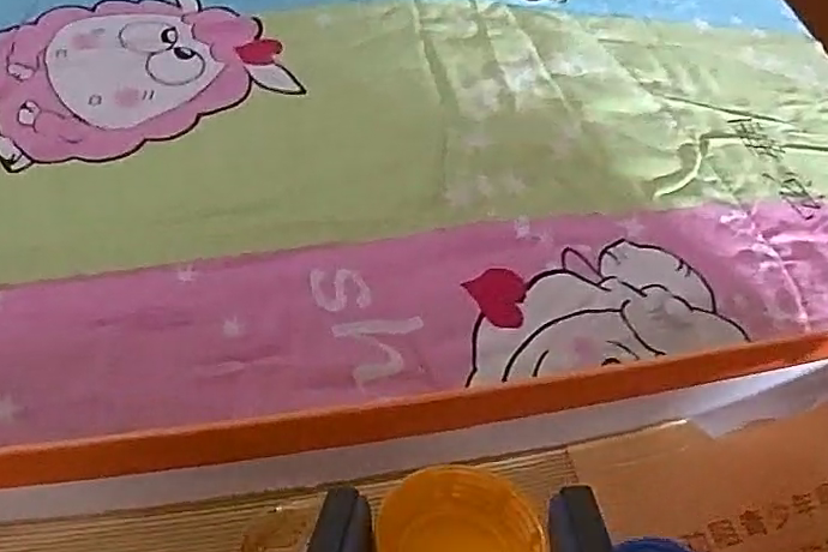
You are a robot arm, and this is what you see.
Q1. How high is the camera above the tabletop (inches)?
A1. 6.3

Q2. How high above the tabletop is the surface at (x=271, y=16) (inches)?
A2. 0.0

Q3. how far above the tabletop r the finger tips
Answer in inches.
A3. 1.4

